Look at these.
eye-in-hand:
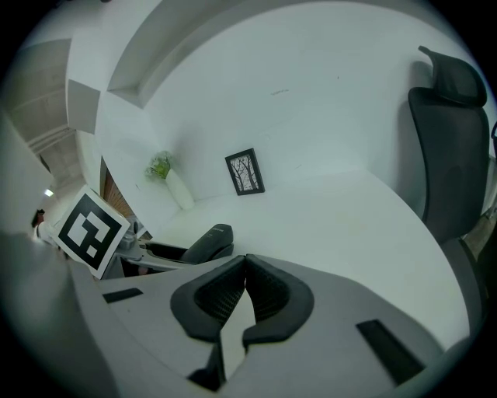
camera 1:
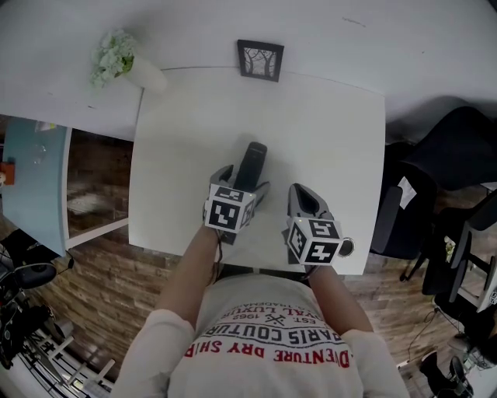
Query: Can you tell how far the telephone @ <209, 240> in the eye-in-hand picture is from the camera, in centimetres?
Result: 18.5 centimetres.
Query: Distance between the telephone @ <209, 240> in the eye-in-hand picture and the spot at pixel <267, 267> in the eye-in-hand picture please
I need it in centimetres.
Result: 13.8 centimetres.
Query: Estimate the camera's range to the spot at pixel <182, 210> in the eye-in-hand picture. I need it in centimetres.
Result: 53.2 centimetres.
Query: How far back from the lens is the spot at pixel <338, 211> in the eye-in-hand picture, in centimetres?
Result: 21.2 centimetres.
